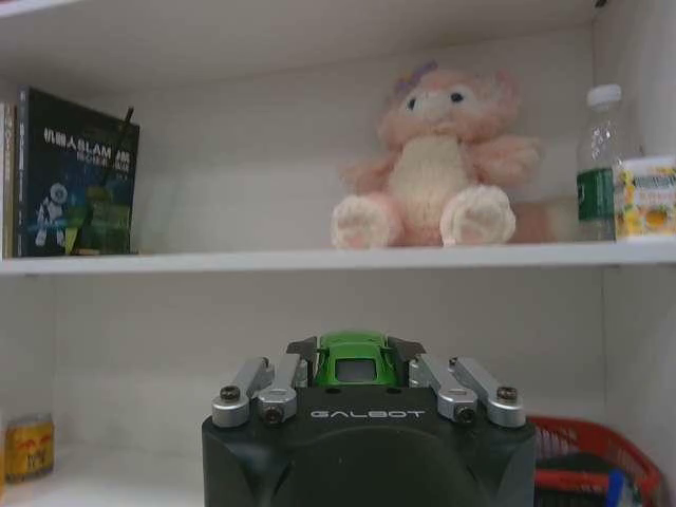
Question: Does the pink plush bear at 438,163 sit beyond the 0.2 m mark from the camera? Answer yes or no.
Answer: Yes

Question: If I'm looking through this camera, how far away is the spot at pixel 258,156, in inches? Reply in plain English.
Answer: Looking through the camera, the spot at pixel 258,156 is about 27.8 in away.

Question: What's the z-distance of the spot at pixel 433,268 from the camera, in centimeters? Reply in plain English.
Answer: The z-distance from the camera to the spot at pixel 433,268 is 62.8 cm.

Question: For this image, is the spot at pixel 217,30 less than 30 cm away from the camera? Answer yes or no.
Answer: No

